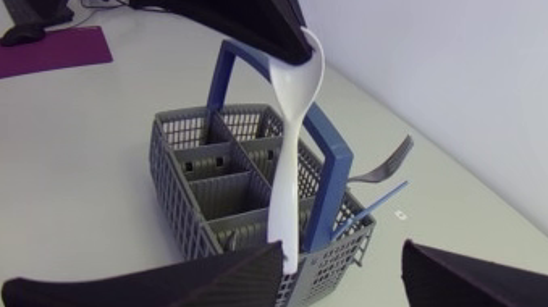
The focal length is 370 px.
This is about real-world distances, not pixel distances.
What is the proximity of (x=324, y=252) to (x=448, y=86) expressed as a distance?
1.875ft

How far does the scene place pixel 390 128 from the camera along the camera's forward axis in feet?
2.480

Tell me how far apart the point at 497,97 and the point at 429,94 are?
0.534ft

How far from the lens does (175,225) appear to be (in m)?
0.351

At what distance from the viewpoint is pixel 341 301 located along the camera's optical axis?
0.384m

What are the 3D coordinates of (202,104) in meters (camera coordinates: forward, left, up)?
(0.673, 0.134, 0.090)

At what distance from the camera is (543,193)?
56.0cm

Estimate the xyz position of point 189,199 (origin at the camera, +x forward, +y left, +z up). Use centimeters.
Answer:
(30.6, 7.2, -3.8)

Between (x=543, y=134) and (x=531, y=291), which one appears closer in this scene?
(x=531, y=291)

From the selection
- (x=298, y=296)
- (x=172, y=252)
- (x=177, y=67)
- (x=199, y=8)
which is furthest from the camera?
(x=177, y=67)

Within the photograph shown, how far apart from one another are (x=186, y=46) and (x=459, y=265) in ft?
2.948

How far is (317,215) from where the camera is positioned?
0.263 meters

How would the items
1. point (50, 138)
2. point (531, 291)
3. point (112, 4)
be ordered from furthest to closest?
point (112, 4), point (50, 138), point (531, 291)

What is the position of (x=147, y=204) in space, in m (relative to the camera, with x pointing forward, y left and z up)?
(0.446, 0.162, -0.063)

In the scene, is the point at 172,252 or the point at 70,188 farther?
the point at 70,188

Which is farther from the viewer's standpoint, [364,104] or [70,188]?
[364,104]

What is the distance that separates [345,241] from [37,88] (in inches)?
24.82

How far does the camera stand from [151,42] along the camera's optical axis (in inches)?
33.90

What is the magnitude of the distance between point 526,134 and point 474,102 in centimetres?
12.9

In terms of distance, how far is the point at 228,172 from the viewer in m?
0.406

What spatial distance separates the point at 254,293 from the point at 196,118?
347 mm

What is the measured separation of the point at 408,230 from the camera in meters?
0.503

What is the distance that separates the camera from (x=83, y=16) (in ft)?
3.040
